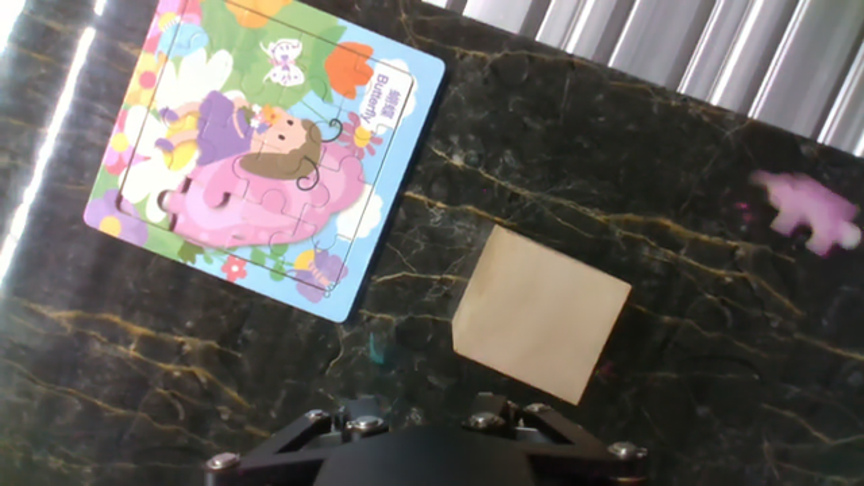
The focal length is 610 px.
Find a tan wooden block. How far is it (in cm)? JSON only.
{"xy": [542, 304], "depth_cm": 26.6}
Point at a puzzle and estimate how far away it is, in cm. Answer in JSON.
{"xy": [277, 103], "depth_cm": 31.6}
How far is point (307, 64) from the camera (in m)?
0.32
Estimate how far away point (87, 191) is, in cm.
32.5
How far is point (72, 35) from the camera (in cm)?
31.9
